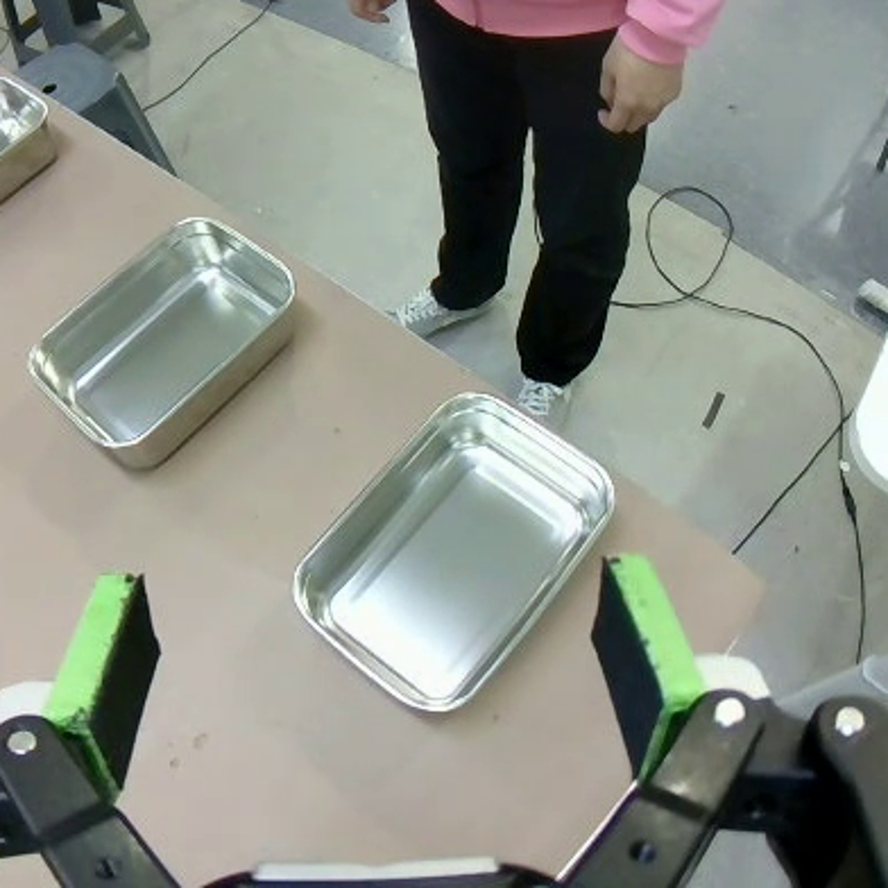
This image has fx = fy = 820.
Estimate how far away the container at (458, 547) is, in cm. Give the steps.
Physical span: about 18.4 cm
Edges: (358, 664), (550, 435)
Apparent span = sqrt((550 - 358)^2 + (664 - 435)^2) = 299 px
Distance = focal length * physical span / apparent span = 820 * 18.4 / 299 = 50.5 cm
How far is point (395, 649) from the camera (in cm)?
48.5
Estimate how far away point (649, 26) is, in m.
0.710
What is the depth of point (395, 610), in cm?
49.8
